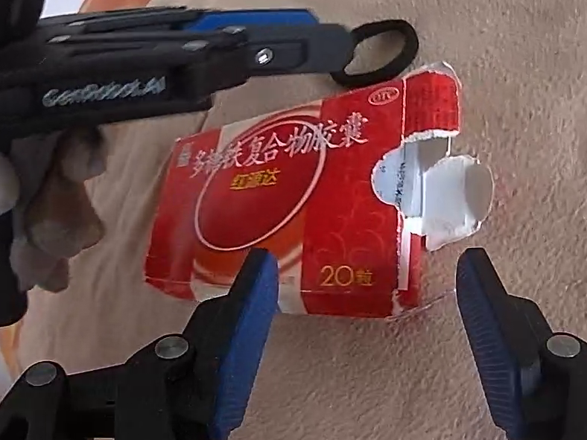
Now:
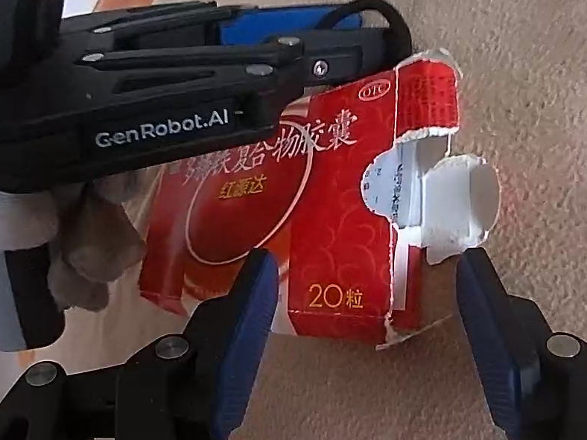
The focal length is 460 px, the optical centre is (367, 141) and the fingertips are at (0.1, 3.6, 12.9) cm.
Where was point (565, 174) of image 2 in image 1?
[549, 174]
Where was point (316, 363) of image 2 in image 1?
[322, 342]
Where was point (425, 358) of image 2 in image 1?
[425, 333]
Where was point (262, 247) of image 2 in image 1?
[271, 238]
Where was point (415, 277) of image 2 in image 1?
[416, 261]
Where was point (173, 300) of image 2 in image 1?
[181, 285]
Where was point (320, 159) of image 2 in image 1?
[333, 155]
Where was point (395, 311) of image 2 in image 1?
[400, 289]
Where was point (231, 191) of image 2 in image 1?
[243, 183]
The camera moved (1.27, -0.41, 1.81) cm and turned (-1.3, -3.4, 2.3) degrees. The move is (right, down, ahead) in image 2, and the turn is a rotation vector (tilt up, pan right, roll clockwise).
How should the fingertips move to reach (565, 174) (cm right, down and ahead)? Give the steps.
Same point in image 1: (549, 174)
Lens distortion: significant, but it mostly cancels in the depth
Without the rotation = (549, 174) rotated by (1.3, 3.4, -2.3) degrees = (582, 156)
Disparity in y = 156 - 174 = -18 px
Pixels from centre = 156 - 141 = 15 px
Depth = (focal length * move down - pixels from centre * move ahead) / disparity = (460 * (-0.41) - 15 * 1.81) / (-18) = (-188.6 - 27.15) / (-18) = -215.75 / (-18) = 12.0 cm
Right of the camera: about 5.5 cm
Down from the camera: about 0.9 cm
Offset = (right, down, depth) - fingertips = (5.5, 0.9, 12.0) - (0.1, 3.6, 12.9) = (5.4, -2.7, -0.9) cm
Would the fingertips close on that exact spot? no
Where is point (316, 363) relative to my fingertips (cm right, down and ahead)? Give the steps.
Same point in image 1: (322, 342)
Lens distortion: too large to triangulate
Depth by eye: about 13.8 cm
Right of the camera: about -1.7 cm
Down from the camera: about 7.3 cm
Offset = (right, down, depth) - fingertips = (-1.7, 7.3, 13.8) - (0.1, 3.6, 12.9) = (-1.8, 3.7, 0.9) cm
Would the fingertips close on that exact spot? no
